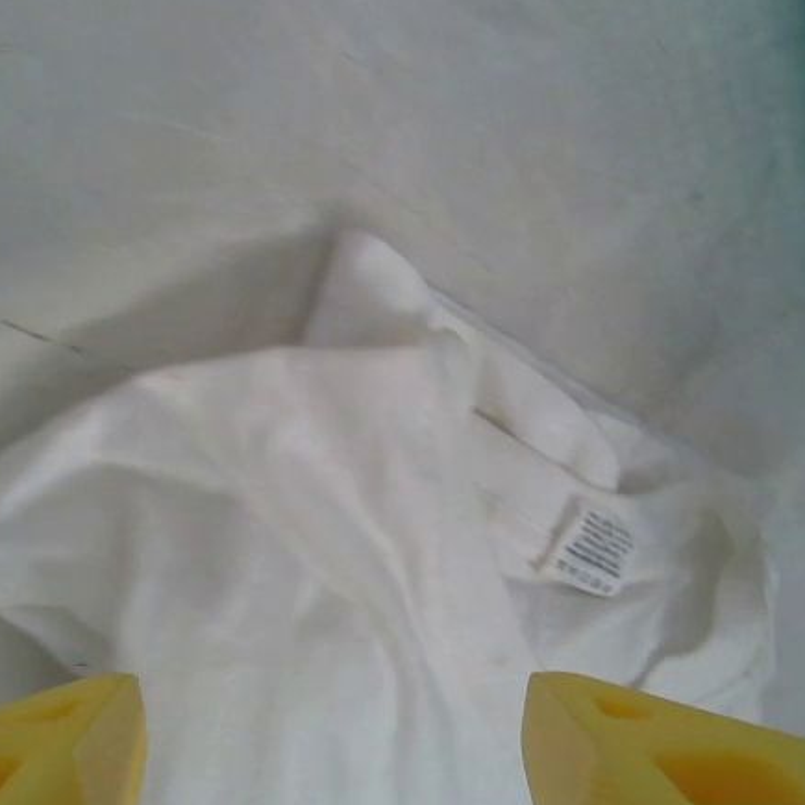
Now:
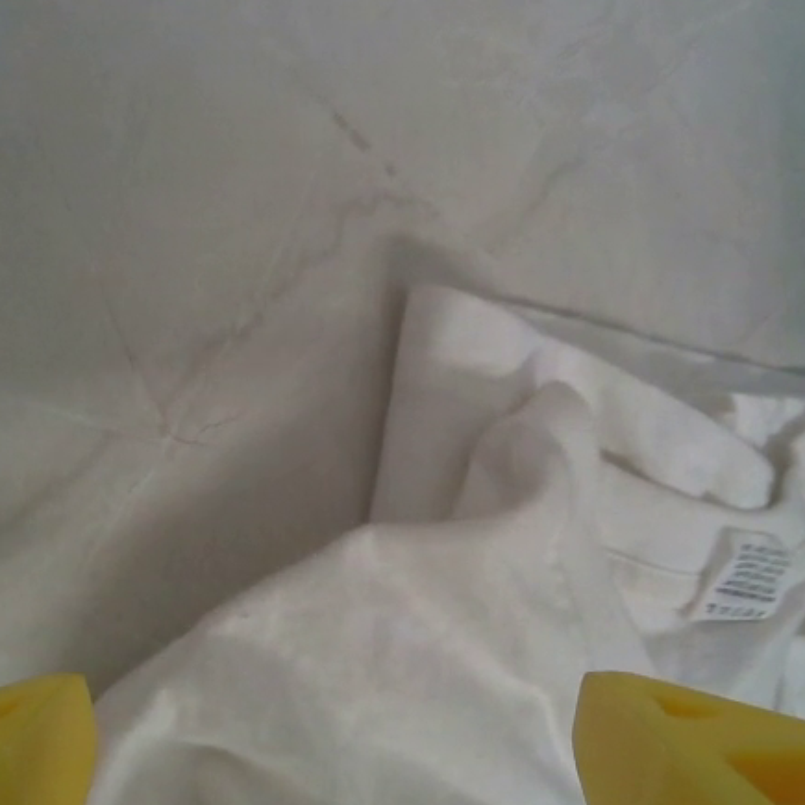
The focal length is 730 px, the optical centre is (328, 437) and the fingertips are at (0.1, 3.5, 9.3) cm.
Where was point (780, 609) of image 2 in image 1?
[626, 591]
